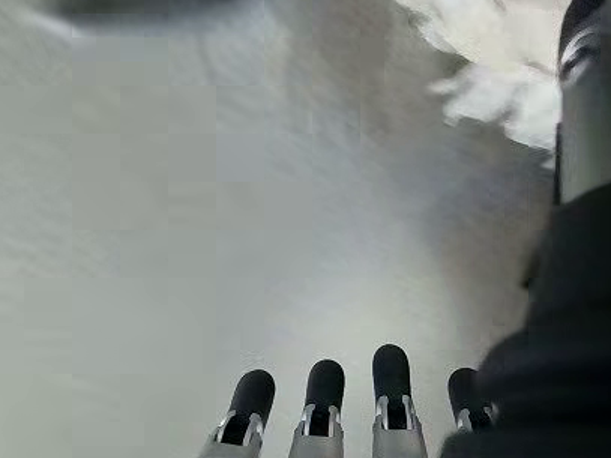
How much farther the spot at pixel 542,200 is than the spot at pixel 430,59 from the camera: 0.063 meters.
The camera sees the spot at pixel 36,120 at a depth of 0.443 meters.
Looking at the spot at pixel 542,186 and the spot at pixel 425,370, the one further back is the spot at pixel 425,370.
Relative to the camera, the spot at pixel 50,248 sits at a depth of 0.513 meters.
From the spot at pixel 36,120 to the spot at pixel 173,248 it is 0.160 meters.
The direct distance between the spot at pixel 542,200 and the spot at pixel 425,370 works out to 0.262 meters.
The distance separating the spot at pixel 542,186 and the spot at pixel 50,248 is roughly 0.504 meters.
